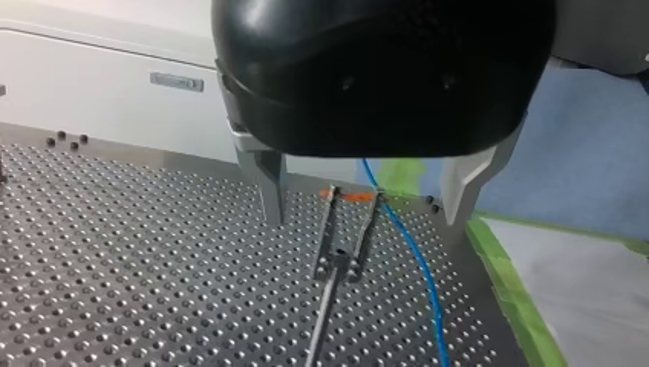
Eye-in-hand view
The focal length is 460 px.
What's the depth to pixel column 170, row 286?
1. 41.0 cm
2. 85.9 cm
1
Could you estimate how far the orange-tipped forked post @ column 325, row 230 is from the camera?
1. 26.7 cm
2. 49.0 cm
1
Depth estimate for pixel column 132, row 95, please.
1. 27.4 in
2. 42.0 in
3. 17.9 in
2
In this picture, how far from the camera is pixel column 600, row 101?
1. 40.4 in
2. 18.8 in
1
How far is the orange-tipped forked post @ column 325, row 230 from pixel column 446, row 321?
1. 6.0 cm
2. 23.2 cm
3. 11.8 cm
2
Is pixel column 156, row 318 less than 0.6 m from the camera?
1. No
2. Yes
2
